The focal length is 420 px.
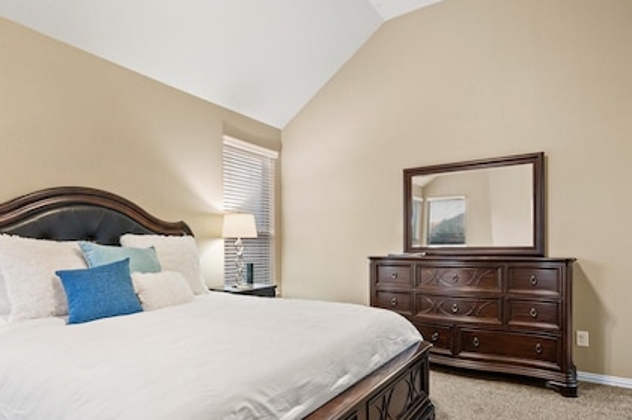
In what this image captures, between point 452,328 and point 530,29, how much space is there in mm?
2620

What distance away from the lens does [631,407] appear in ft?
9.27

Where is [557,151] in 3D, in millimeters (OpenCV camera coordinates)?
(1979, -465, 3626)

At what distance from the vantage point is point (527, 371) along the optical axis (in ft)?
10.5

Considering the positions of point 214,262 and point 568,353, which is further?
point 214,262

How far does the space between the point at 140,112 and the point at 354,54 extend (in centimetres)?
236

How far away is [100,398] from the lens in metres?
1.10

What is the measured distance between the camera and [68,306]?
7.12ft

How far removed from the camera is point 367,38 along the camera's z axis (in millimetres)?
4664

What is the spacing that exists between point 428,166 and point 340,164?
98 cm

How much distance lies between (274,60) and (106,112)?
65.8 inches

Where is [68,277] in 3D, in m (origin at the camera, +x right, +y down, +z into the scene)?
(-1.31, 0.36, 2.17)

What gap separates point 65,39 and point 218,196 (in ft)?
5.94

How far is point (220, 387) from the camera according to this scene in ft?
3.93

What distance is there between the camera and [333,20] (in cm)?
418

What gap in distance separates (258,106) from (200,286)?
7.29 feet

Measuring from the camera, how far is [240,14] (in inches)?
141

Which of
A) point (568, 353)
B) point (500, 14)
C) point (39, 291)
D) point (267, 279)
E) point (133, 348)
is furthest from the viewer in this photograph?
point (267, 279)

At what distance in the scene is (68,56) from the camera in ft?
10.1

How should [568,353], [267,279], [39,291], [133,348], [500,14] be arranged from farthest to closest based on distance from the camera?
[267,279] → [500,14] → [568,353] → [39,291] → [133,348]

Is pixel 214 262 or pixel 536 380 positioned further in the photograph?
pixel 214 262

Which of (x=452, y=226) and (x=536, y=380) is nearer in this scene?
(x=536, y=380)

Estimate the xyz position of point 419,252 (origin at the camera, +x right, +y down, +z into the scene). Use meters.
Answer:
(0.99, 0.42, 4.13)
